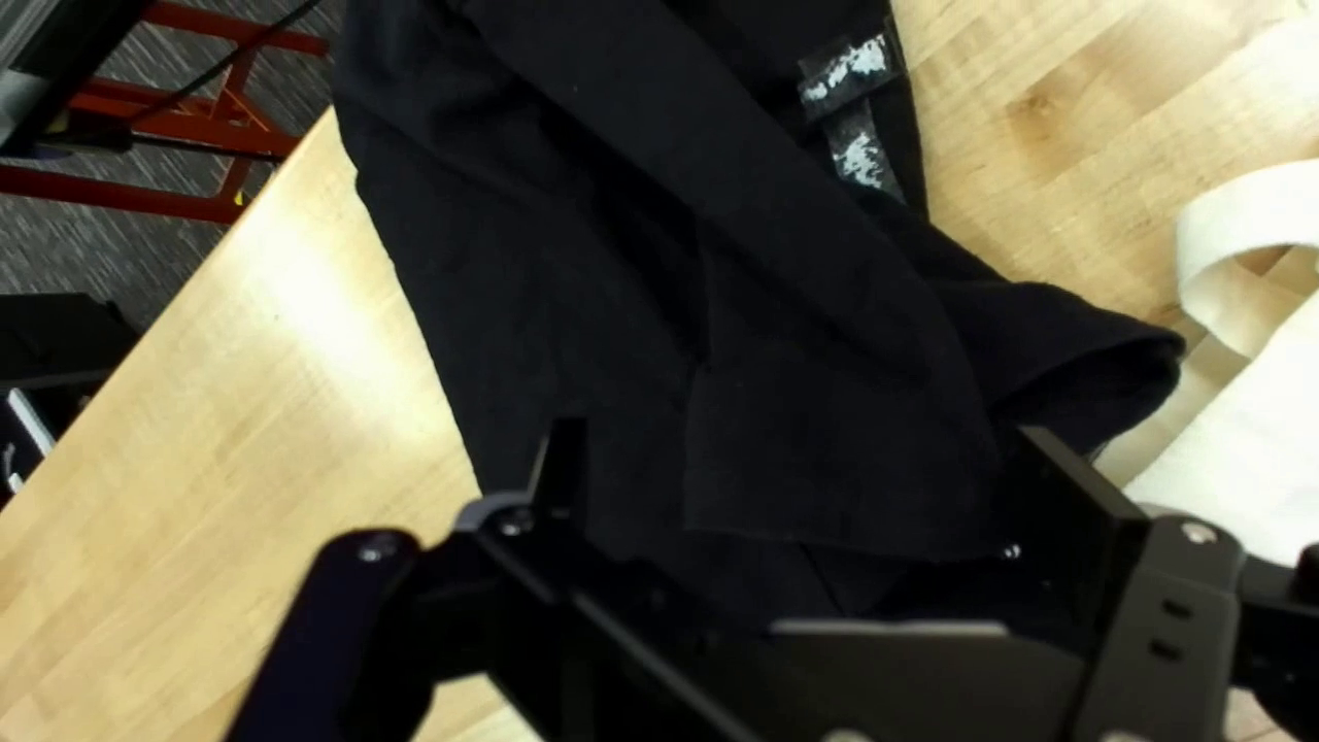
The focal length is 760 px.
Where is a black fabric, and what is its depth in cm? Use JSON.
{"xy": [703, 297], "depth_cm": 22.9}
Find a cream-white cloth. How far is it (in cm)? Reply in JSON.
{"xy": [1229, 439], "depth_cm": 19.1}
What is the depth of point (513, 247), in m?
0.239
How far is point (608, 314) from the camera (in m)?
0.235
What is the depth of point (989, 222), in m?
0.235
